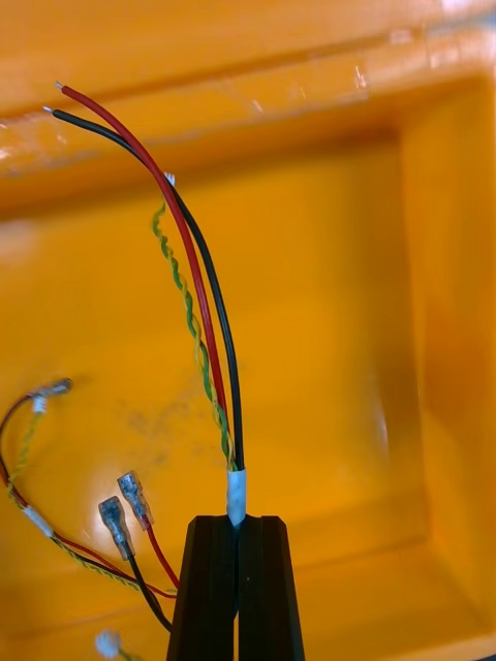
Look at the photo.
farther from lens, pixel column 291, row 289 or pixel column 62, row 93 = pixel column 291, row 289
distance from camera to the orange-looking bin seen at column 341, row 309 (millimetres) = 228
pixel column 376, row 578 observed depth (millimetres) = 267
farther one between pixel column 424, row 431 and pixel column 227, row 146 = pixel column 424, row 431
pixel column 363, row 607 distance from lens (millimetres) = 253
